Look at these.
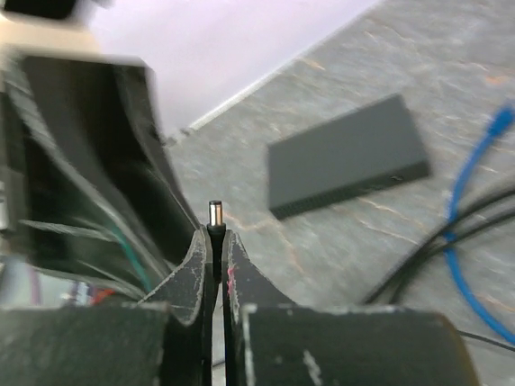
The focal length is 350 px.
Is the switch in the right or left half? right
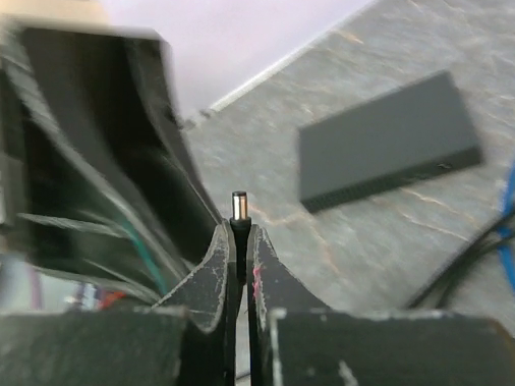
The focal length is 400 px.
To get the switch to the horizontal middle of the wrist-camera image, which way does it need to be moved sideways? left
